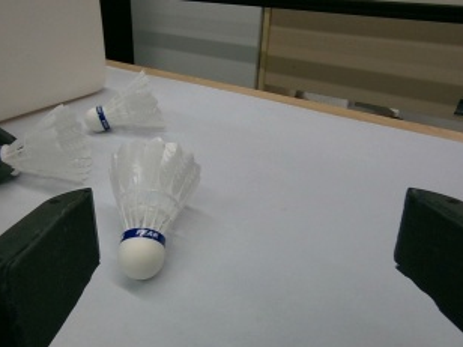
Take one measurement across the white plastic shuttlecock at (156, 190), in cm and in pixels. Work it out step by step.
True size ≈ 7.2 cm
Opposite edges: (151, 140), (163, 257)
Apparent size = sqrt((163 - 151)^2 + (257 - 140)^2) = 118 px
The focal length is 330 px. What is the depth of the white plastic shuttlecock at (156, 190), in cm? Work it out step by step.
Distance from the camera = focal length * true size / apparent size = 330 * 7.2 / 118 = 20.1 cm
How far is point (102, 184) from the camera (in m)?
0.266
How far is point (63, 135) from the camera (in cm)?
26.8
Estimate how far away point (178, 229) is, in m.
0.222
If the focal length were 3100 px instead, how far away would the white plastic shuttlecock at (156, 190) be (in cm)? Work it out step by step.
Distance from the camera = focal length * true size / apparent size = 3100 * 7.2 / 118 = 189.2 cm
